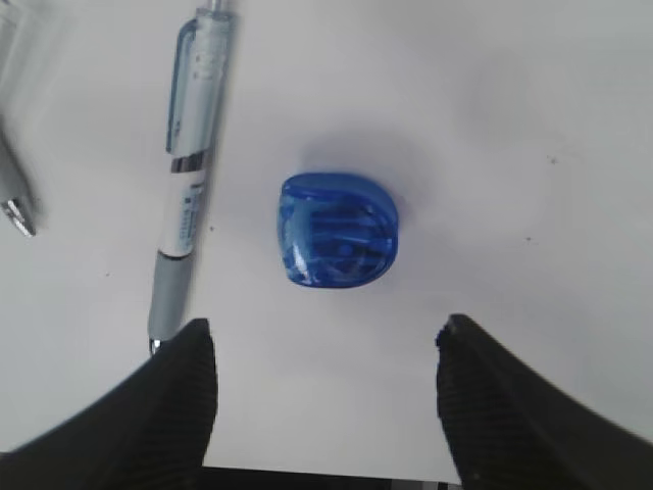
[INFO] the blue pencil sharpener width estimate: 3.9 cm
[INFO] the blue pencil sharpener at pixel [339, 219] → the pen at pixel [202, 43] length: 6.7 cm
